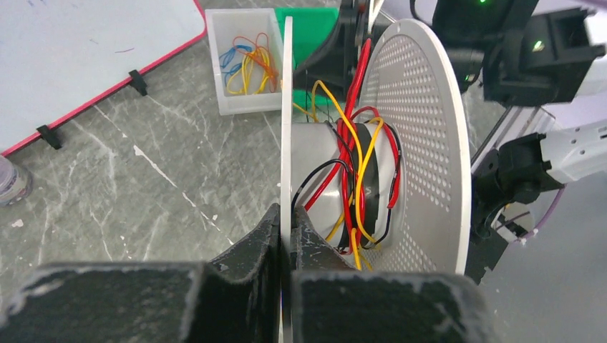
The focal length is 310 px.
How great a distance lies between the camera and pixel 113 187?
0.457 meters

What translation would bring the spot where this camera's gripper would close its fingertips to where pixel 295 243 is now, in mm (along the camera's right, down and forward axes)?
(4, 4, -54)

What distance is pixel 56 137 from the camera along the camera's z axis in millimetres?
451

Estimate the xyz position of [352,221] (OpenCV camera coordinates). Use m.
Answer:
(0.026, 0.025, 0.162)

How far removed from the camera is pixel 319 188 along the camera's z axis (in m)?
0.158

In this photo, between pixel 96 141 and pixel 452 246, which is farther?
pixel 96 141

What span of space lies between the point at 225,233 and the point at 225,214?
0.097ft

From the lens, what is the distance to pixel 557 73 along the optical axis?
267 millimetres

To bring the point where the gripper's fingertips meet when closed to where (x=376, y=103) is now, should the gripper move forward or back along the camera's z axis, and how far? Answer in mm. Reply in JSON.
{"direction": "forward", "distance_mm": 49}

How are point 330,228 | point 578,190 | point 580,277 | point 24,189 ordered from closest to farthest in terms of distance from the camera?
point 330,228
point 24,189
point 580,277
point 578,190

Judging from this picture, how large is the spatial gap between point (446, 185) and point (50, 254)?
1.640 feet

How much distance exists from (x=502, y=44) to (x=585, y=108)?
537 mm

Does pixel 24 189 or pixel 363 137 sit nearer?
pixel 363 137

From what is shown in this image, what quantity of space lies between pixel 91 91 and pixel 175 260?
29.3cm

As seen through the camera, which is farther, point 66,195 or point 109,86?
point 109,86

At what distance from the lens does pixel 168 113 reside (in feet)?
1.710

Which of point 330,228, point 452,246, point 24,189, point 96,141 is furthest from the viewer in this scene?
point 96,141

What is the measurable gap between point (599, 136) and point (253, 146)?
0.464m

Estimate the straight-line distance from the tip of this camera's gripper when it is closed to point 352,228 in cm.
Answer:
3.6

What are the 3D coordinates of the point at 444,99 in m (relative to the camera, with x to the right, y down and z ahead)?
(0.056, -0.029, 0.121)

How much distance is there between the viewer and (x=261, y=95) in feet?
1.675

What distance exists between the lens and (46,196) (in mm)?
437

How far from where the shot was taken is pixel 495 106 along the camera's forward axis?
2.180 feet

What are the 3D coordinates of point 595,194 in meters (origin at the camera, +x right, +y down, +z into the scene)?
(0.588, 0.041, 0.613)

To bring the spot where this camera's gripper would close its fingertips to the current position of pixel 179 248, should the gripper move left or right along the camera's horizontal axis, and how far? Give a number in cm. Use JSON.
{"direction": "left", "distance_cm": 17.1}

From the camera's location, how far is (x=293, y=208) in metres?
0.138

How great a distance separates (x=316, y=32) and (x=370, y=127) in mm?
510
